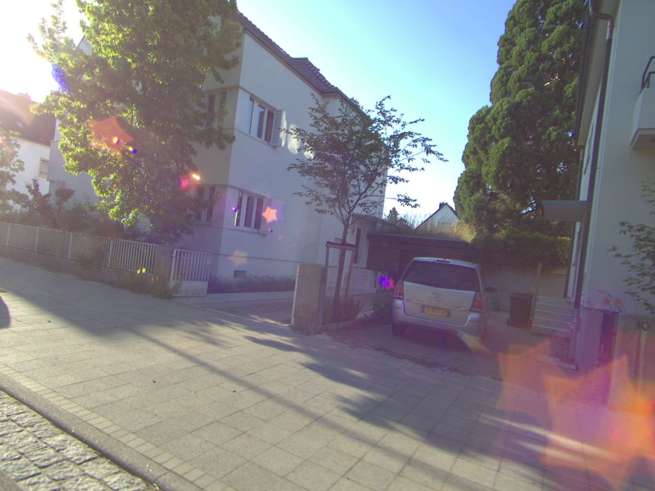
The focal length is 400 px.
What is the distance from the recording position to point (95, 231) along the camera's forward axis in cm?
1044

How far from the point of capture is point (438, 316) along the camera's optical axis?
24.1 feet

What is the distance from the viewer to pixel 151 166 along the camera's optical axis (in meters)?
8.67

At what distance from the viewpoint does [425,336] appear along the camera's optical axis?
8.46 meters

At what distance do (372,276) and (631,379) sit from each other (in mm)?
14431

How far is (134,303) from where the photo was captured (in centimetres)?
799

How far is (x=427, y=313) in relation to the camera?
7.39 metres

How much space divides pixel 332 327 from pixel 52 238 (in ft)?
31.0

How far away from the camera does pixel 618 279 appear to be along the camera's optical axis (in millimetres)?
7497

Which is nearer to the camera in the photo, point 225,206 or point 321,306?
point 321,306

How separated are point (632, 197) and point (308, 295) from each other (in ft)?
19.9

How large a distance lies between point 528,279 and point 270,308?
14.4 metres

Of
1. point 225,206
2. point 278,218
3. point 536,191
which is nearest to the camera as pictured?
point 225,206

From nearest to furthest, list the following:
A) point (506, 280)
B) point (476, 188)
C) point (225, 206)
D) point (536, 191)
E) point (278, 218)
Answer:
point (225, 206) < point (278, 218) < point (506, 280) < point (536, 191) < point (476, 188)

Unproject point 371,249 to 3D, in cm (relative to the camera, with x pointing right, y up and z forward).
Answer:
(231, -22, 2170)

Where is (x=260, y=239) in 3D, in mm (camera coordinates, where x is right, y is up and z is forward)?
(-2287, 199, 13622)

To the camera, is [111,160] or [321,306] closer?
[321,306]

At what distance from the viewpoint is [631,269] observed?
24.1 ft

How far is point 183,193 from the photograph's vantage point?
10.7 metres

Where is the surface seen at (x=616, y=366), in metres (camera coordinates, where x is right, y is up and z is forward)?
(3.53, -1.43, 5.09)

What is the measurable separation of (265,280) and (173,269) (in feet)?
14.8

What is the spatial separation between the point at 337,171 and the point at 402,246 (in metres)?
13.3
